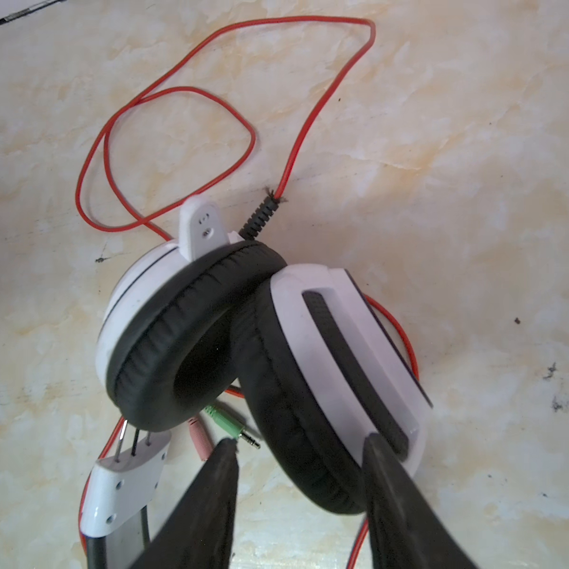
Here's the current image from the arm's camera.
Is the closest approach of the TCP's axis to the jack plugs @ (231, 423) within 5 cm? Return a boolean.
False
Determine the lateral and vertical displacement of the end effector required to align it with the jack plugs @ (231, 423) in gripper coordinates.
Left: 4.0 cm; down: 8.5 cm.
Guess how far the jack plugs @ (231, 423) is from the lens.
20.2 cm.
